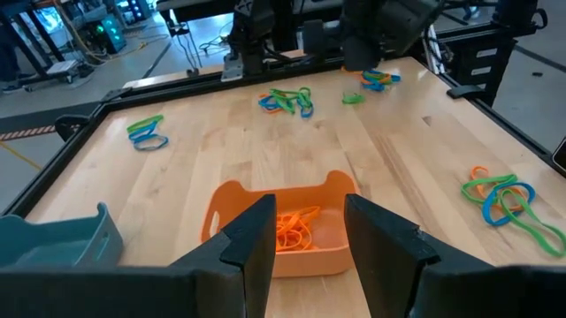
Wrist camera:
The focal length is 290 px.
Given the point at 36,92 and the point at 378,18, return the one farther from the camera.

point at 36,92

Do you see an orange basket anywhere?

yes

